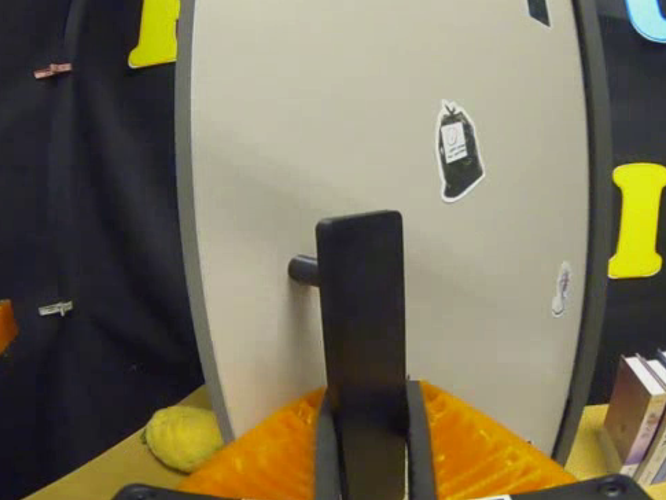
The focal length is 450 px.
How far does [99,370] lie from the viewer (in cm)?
45.2

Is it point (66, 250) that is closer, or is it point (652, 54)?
point (652, 54)

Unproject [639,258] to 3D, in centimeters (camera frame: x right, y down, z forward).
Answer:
(25.5, 1.9, 30.5)

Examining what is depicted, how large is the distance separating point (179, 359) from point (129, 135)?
277 millimetres

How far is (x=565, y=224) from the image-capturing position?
130mm

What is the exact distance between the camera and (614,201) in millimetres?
300

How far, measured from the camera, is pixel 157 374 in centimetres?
45.4

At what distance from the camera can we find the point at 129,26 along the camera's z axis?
1.288 feet

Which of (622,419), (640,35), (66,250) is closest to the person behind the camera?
(622,419)

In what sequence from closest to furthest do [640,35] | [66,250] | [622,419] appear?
[622,419] → [640,35] → [66,250]

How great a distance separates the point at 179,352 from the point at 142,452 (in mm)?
201

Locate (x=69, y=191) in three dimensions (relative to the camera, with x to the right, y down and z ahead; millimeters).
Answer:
(-286, -59, 409)

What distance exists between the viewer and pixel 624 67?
0.272m

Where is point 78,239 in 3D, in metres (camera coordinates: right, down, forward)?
(-0.276, -0.002, 0.420)

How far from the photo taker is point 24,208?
0.395m

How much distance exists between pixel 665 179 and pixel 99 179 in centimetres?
54.0

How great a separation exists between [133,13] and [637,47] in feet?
1.693

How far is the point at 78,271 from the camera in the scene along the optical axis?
426mm

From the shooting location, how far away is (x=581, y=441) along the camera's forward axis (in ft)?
0.795

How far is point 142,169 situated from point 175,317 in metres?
0.180

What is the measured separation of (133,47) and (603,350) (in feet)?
1.921

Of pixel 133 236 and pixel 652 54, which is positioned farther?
pixel 133 236

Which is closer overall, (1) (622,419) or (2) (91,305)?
(1) (622,419)
